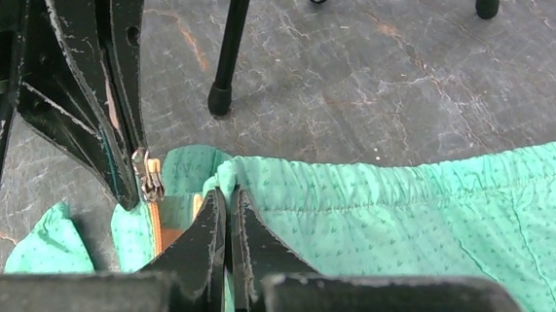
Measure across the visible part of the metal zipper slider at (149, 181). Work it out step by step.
Actual size ≈ 2.6 cm
Endpoints: (142, 148), (154, 201)
Size in the image = √((154 - 142)² + (201 - 148)²) = 54 px
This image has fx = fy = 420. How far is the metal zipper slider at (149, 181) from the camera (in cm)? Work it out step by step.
Depth = focal length × actual size / size in the image = 420 × 2.6 / 54 = 20.2 cm
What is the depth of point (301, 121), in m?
0.338
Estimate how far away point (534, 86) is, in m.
0.340
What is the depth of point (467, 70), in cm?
35.2
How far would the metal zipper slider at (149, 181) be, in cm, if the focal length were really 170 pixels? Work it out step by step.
Depth = focal length × actual size / size in the image = 170 × 2.6 / 54 = 8.2 cm
